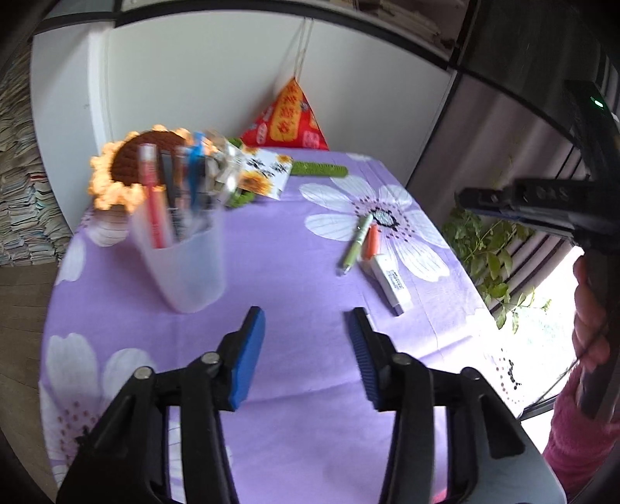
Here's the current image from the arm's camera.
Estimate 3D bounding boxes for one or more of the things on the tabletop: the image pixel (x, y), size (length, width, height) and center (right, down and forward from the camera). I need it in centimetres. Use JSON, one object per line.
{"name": "translucent plastic cup", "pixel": [188, 273], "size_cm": [7.3, 4.0, 9.2], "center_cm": [-10.8, 1.6, 17.8]}
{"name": "white tube", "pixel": [398, 297], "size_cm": [7.2, 2.5, 1.8], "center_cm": [9.4, 3.8, 26.6]}

